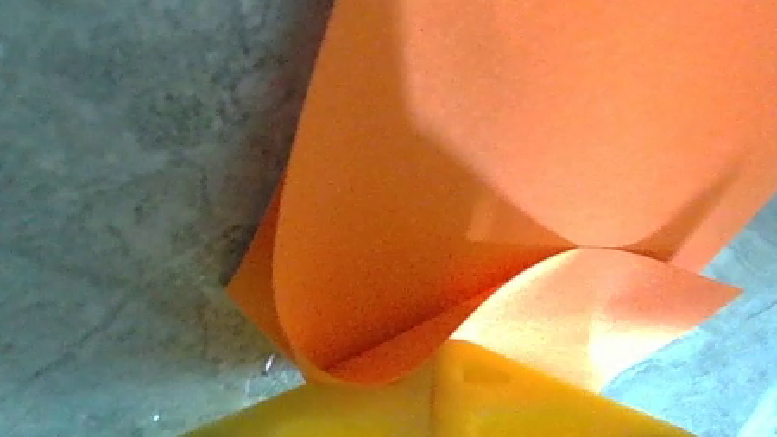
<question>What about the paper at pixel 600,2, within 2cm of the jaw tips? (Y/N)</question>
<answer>N</answer>
